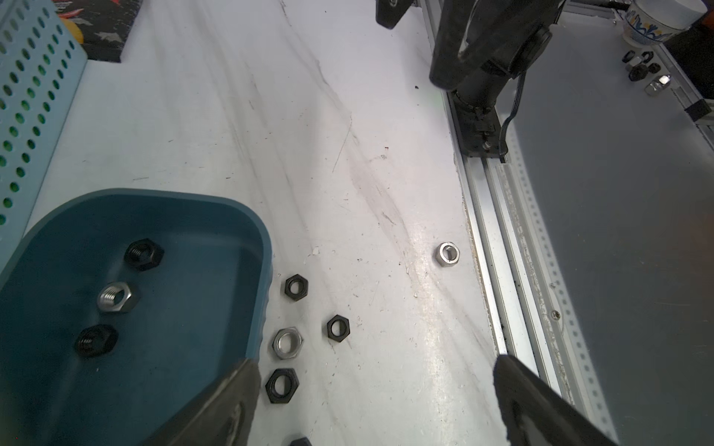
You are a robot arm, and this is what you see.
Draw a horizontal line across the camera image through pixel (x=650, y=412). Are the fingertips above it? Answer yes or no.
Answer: Yes.
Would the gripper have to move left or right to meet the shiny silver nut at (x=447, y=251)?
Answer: right
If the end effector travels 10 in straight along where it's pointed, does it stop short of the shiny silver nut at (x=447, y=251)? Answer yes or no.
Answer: No.
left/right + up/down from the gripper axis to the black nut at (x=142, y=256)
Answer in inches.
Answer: left 7.9, down 1.5
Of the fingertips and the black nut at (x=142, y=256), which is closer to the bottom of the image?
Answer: The fingertips.
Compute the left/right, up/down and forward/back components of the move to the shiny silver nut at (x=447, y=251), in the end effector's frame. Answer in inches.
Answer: right 3.7, down 2.8, forward 7.1
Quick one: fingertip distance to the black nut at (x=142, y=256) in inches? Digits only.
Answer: 9.4
